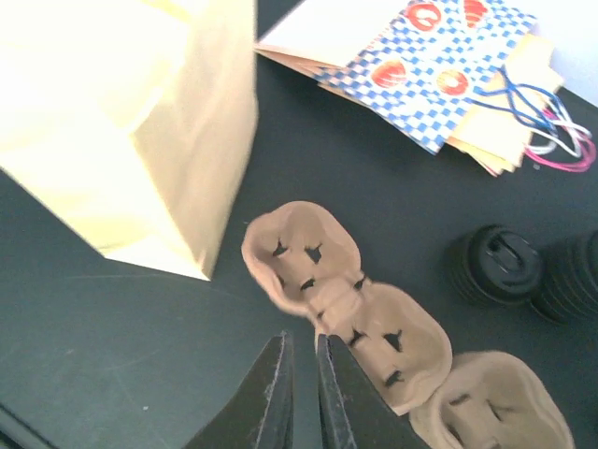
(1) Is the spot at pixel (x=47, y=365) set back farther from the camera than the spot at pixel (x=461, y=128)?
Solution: No.
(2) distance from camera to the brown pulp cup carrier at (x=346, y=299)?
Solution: 347 millimetres.
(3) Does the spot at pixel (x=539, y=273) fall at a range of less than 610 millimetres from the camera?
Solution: Yes.
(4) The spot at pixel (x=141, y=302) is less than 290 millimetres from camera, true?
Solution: No.
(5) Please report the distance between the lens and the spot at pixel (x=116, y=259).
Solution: 375 millimetres.
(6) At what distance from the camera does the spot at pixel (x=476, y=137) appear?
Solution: 445 millimetres.
